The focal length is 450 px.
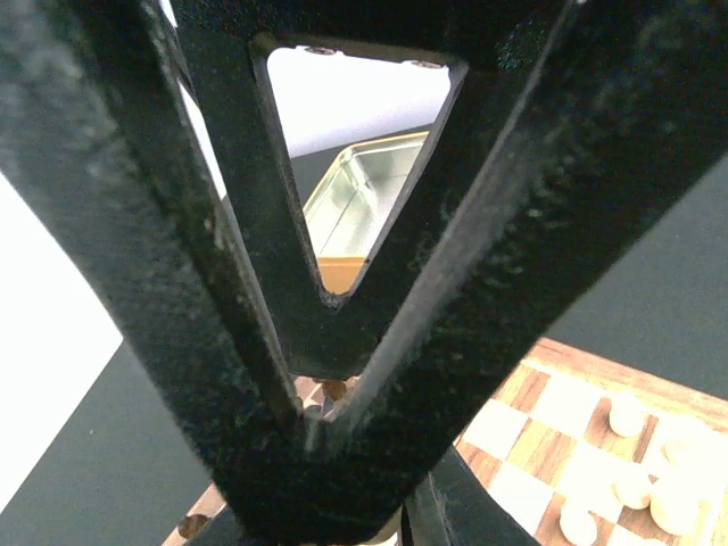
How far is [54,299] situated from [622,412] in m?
0.58

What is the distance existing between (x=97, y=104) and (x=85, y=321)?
2.056ft

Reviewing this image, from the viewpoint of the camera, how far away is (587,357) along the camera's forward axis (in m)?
0.27

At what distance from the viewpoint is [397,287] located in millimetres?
81

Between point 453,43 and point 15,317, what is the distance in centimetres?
58.5

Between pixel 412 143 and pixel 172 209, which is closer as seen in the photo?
pixel 172 209

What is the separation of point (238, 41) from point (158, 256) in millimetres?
49

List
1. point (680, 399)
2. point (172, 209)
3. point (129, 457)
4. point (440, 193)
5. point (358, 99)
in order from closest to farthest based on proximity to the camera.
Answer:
1. point (172, 209)
2. point (440, 193)
3. point (680, 399)
4. point (129, 457)
5. point (358, 99)

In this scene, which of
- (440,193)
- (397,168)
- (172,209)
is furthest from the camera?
(397,168)

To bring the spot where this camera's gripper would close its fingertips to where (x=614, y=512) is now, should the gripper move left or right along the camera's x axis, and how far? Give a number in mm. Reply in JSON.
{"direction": "right", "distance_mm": 120}

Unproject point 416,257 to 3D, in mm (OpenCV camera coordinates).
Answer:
(9, -3, 79)

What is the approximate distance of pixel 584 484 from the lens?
0.23 m

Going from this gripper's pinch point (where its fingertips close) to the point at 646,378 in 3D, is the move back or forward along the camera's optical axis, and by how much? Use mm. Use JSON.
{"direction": "forward", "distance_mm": 154}

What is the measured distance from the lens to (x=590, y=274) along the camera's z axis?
3.5 centimetres

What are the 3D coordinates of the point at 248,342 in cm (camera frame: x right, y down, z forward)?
(-1.1, 0.6, 4.1)

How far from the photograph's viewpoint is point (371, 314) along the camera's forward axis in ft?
0.27

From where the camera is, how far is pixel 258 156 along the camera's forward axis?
75mm

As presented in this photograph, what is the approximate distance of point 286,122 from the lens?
0.73m

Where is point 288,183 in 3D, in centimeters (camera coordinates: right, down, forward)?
(-1.4, -1.6, 7.8)

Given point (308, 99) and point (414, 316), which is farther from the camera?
point (308, 99)

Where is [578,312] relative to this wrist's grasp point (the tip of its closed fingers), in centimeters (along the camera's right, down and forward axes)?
(15.4, -0.7, 22.7)

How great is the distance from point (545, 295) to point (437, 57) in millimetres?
51

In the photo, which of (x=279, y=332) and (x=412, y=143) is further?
(x=412, y=143)

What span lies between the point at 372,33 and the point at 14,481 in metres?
0.62

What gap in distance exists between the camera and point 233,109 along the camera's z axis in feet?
0.24

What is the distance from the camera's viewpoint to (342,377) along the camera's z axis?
0.09 metres

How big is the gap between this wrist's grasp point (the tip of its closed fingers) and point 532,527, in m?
0.18
